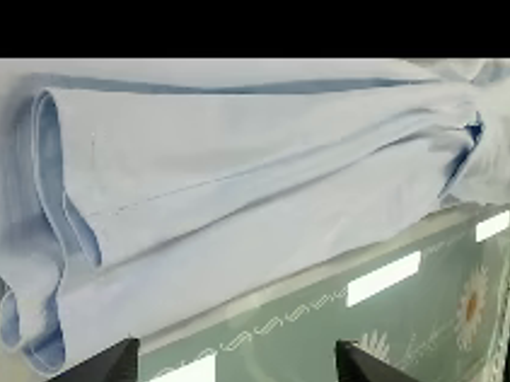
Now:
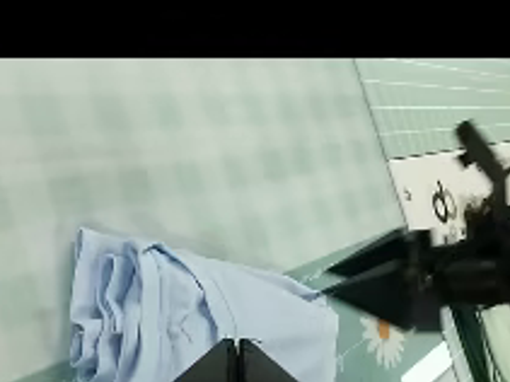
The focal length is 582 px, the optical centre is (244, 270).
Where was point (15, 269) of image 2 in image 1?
[216, 186]
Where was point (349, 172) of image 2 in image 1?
[509, 125]
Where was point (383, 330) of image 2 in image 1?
[470, 309]
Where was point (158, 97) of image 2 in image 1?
out of view
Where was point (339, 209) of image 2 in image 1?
[489, 167]
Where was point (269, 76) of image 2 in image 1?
out of view
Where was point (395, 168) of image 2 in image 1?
out of view
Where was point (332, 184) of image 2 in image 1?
[494, 136]
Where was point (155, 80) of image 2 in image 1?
out of view
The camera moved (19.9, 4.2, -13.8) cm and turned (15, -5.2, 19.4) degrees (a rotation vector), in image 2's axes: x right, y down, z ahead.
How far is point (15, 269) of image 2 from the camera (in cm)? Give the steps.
Same point in image 1: (216, 186)
Lens distortion: small
With the camera's turn undone = (216, 186) rotated by (-15, 5.2, -19.4) degrees = (268, 342)
Parallax in x = 268 - 15 = 253 px
Pixels from centre = 268 - 244 = 24 px
Depth = (focal length * move right - pixels from centre * move ahead) / parallax = (582 * 19.9 - 24 * (-13.8)) / 253 = (11581.8 - (-331.2)) / 253 = 11913 / 253 = 47.1 cm
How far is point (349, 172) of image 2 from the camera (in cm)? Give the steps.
Same point in image 1: (509, 125)
Lens distortion: small
With the camera's turn undone = (509, 125) rotated by (-15, 5.2, -19.4) degrees = (521, 188)
Parallax in x = 521 - 349 = 172 px
Pixels from centre = 521 - 244 = 277 px
Depth = (focal length * move right - pixels from centre * move ahead) / parallax = (582 * 19.9 - 277 * (-13.8)) / 172 = (11581.8 - (-3822.6)) / 172 = 15404.4 / 172 = 89.6 cm
